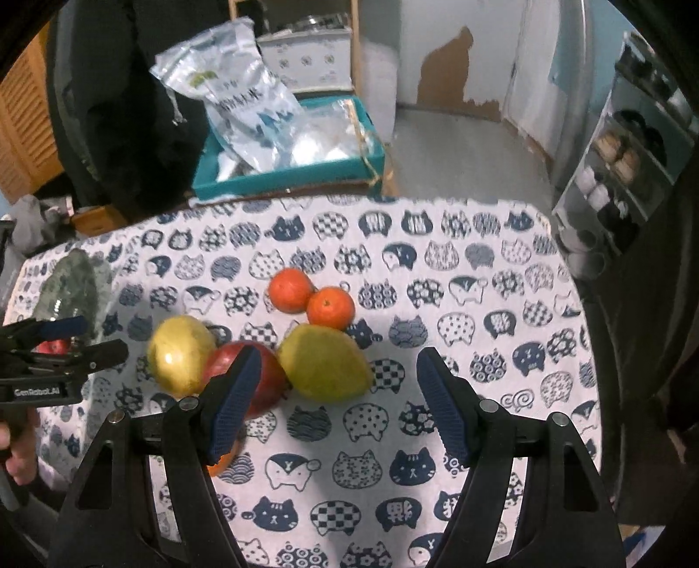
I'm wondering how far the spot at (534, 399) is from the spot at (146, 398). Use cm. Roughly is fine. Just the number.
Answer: 41
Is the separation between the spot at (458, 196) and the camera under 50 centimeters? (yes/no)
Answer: no
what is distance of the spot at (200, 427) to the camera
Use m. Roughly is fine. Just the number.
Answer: 0.07
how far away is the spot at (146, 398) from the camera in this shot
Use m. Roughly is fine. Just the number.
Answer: 0.22
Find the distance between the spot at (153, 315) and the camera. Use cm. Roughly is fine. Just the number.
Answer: 27
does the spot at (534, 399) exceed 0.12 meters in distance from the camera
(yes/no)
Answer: yes
